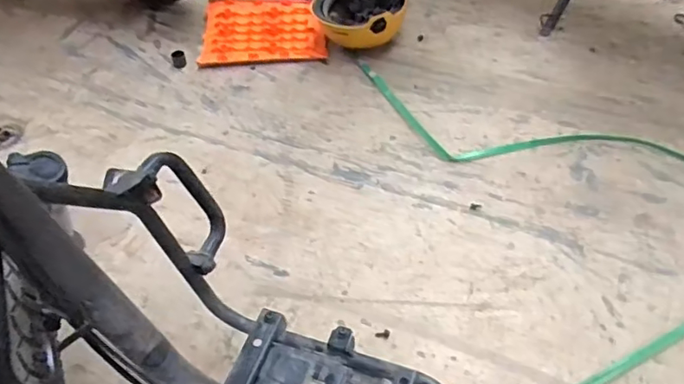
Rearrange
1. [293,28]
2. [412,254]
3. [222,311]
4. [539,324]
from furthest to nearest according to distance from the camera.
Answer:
[293,28], [412,254], [539,324], [222,311]

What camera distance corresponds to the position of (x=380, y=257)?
3.415 feet

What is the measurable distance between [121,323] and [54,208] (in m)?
0.14

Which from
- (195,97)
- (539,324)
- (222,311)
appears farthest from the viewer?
(195,97)

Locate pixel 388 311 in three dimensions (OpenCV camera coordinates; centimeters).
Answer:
(8.2, 21.3, 97.6)

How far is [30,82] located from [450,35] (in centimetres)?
108.8

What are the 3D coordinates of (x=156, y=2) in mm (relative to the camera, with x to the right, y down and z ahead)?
(-532, -543, 1599)

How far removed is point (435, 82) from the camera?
137.7 cm

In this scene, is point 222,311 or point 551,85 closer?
point 222,311

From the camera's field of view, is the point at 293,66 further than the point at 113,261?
Yes

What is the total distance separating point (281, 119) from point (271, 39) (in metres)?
0.30

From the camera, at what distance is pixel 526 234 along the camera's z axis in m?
1.07

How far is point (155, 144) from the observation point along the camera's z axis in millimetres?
1299

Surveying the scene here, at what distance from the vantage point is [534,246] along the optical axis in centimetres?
107.3

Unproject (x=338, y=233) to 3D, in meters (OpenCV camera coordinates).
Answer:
(-0.006, 0.081, 1.083)

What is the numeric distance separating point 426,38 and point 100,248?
96.6 centimetres

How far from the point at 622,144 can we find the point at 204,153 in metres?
0.94

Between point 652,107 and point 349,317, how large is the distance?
90.4 centimetres

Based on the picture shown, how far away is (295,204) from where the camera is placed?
114.0cm

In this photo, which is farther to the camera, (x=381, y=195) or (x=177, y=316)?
(x=381, y=195)

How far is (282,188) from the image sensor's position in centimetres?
116.9

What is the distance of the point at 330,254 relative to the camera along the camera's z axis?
1058 mm

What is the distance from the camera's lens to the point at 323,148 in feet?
4.04
